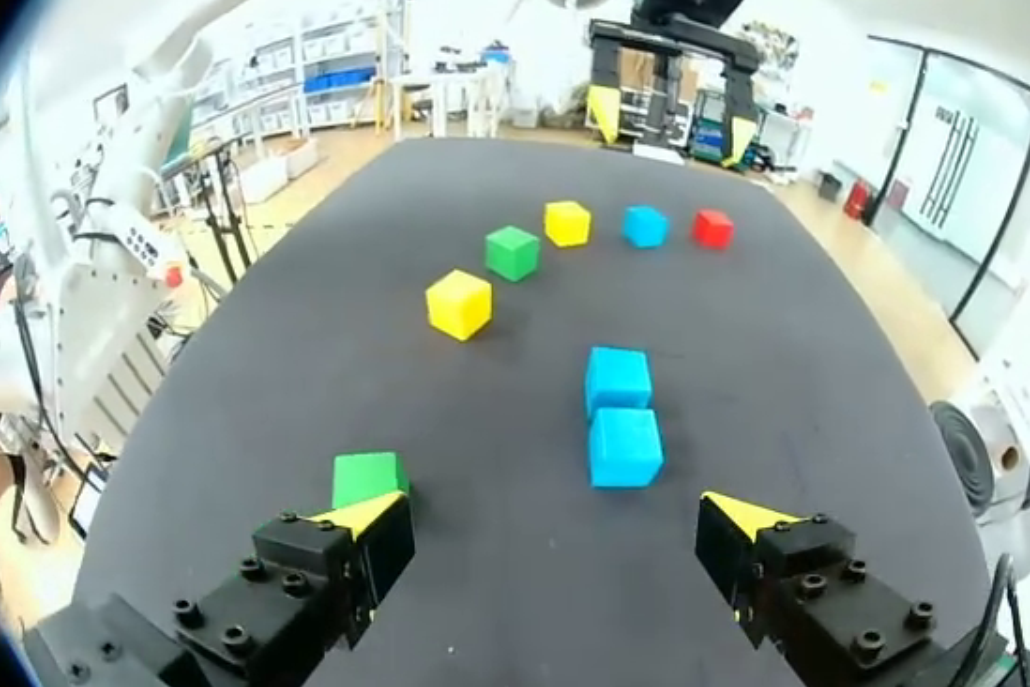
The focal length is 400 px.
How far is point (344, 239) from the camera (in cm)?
33.5
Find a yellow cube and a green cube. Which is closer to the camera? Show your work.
Yellow cube: at (458, 297), depth: about 24.0 cm
Green cube: at (513, 250), depth: about 28.9 cm
Compare the depths: 24.0 < 28.9
Closer to the camera: yellow cube
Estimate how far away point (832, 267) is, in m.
0.435
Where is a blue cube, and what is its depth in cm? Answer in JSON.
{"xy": [625, 438], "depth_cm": 18.5}
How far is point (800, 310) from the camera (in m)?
0.343
